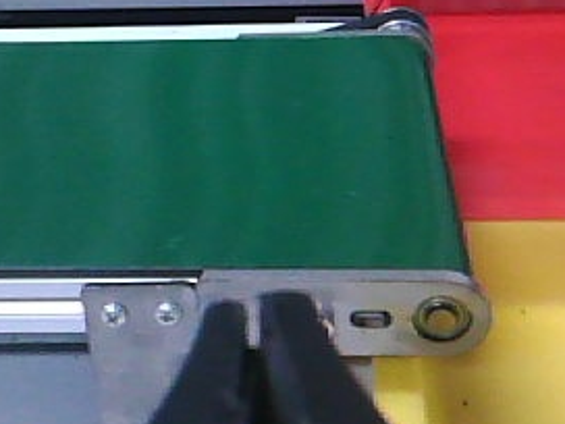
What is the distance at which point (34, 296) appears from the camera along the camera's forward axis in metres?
0.297

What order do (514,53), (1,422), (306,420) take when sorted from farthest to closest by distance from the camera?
(514,53) > (1,422) > (306,420)

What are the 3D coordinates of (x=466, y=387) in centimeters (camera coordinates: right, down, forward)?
(6.0, 5.7, 34.8)

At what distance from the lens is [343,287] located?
0.951 feet

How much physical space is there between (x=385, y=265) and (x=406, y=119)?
0.267 ft

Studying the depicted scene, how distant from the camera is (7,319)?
30.1cm

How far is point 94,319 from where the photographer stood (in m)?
0.299

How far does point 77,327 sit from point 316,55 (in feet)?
0.508

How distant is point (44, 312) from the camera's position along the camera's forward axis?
0.982 ft

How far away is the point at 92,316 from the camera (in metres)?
0.298

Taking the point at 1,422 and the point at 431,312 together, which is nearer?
the point at 431,312

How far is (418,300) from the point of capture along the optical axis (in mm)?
290

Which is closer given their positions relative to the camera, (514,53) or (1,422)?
(1,422)

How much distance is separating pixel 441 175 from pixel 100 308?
0.377ft

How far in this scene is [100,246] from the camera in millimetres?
304

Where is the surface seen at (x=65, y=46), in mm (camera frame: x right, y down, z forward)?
(-89, -68, 413)

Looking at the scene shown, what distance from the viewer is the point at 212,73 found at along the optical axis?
391mm

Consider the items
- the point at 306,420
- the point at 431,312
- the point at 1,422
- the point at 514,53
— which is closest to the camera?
the point at 306,420

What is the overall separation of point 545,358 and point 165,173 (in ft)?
0.470

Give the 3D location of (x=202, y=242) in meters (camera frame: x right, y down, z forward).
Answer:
(-0.024, 0.009, 0.305)

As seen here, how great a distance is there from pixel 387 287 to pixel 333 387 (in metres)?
0.198

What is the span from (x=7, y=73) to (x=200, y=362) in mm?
322

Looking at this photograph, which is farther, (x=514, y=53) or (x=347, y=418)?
(x=514, y=53)
